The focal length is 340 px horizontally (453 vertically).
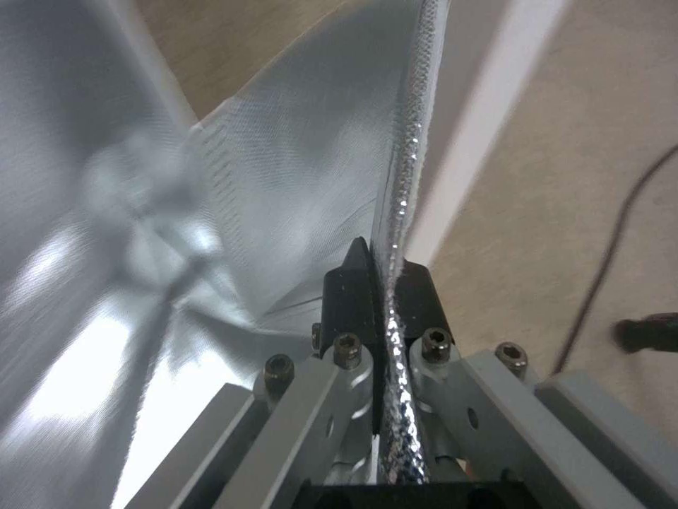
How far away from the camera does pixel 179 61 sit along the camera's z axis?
536 millimetres

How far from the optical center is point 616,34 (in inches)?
34.21

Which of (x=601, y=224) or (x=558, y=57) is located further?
(x=558, y=57)

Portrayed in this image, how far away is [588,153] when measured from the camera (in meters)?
0.638

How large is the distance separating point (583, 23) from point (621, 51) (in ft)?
0.338

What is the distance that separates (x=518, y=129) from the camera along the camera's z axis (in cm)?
61.4

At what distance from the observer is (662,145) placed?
704mm

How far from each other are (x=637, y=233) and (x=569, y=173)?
0.426ft

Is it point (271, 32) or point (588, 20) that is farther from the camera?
point (588, 20)

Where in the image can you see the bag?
(296, 176)

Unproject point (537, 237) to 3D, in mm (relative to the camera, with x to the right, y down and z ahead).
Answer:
(299, -22, 515)

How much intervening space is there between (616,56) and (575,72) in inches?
6.95

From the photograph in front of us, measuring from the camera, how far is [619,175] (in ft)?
2.068

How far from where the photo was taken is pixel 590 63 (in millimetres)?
780

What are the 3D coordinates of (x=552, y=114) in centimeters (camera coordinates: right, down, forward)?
(41.7, -20.9, 66.3)

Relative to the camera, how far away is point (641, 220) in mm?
593

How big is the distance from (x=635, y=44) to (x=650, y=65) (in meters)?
0.060
